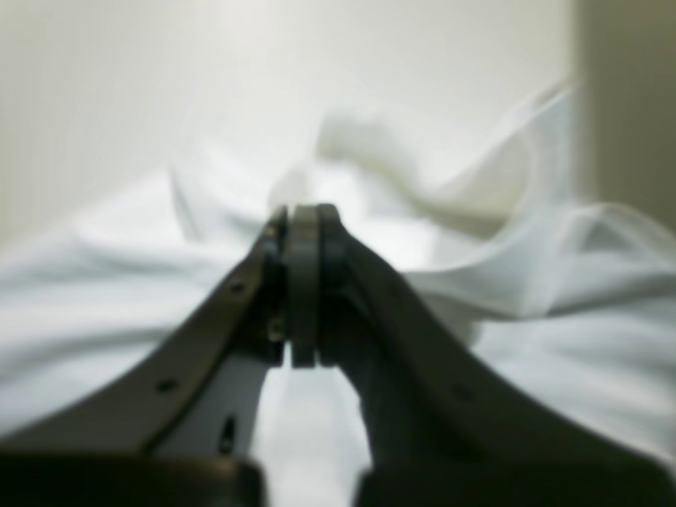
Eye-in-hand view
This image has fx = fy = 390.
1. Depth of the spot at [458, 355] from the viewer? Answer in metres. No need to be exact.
About 0.07 m.
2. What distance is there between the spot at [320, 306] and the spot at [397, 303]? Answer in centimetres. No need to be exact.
Somewhere around 2 cm.
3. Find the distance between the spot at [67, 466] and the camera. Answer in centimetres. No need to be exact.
Roughly 4 cm from the viewpoint.
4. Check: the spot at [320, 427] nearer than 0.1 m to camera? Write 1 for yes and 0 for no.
0
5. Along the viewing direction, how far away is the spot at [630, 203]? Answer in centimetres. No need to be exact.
It's 22 cm away.
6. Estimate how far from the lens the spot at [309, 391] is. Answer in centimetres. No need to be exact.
That's 19 cm.
